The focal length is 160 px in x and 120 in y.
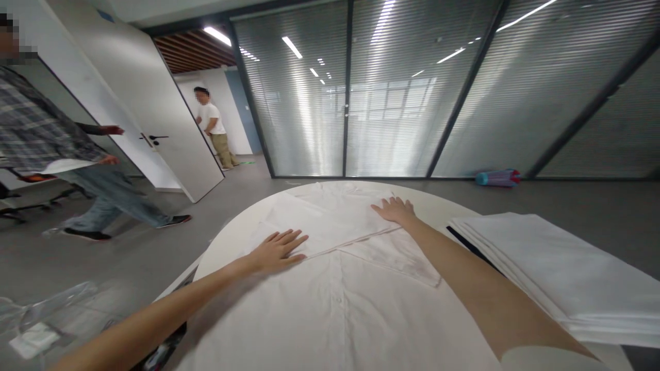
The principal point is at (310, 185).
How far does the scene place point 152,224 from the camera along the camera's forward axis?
1599mm

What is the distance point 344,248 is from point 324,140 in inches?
209.66

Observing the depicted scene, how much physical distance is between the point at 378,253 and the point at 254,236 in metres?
0.337

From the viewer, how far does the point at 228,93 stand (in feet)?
10.006

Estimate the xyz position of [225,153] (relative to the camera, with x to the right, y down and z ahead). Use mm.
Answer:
(-1548, -766, 2954)

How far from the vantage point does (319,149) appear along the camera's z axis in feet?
16.458

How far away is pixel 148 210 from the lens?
1549 mm

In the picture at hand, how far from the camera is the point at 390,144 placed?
21.663 ft

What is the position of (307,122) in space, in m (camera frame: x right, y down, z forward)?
(-0.065, -1.876, 3.682)

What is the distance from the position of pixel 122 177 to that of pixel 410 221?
6.755 feet

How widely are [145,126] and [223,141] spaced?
1423 millimetres

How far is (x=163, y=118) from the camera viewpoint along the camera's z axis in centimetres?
162.5

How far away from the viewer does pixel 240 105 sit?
10.270 ft

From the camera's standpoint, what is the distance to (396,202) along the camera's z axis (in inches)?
22.00

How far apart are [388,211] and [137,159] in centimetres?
298.6

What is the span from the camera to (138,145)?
5.656ft

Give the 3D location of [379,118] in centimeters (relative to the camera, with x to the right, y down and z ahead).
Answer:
(266.4, -345.9, 636.7)
